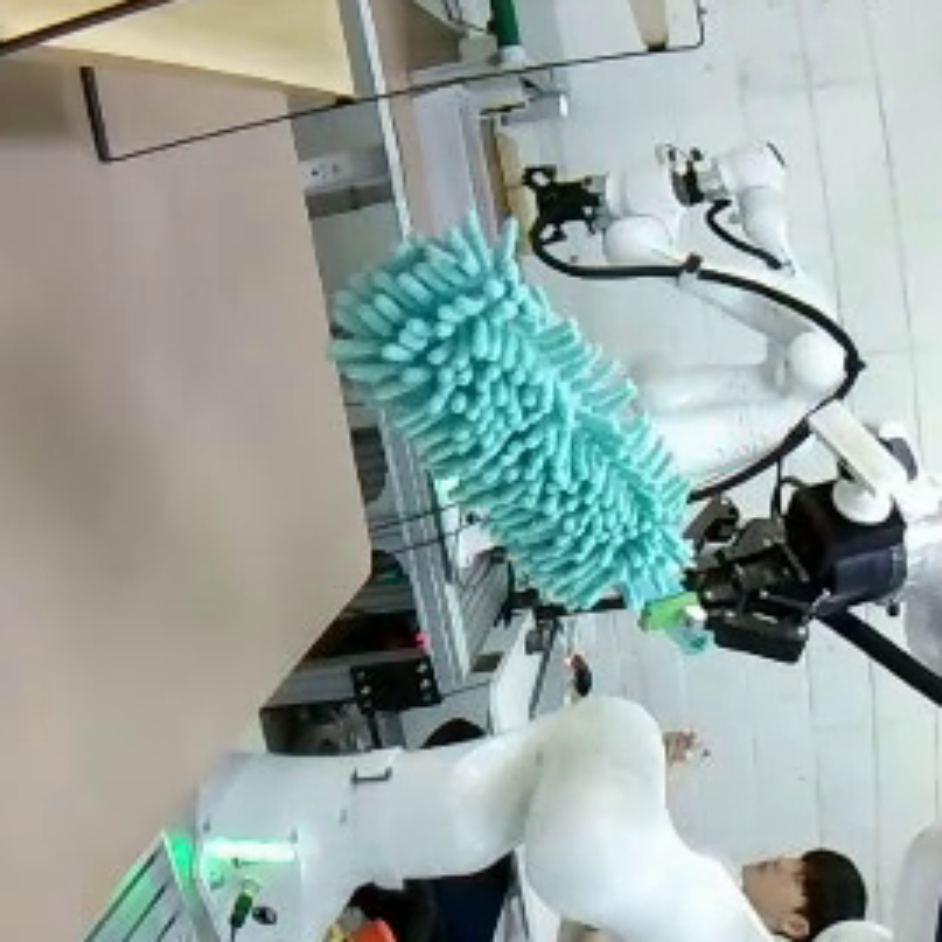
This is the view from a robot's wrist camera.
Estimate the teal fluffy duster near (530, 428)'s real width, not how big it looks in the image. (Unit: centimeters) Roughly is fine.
~11 cm
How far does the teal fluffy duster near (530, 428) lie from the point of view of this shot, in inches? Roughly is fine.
~24 in
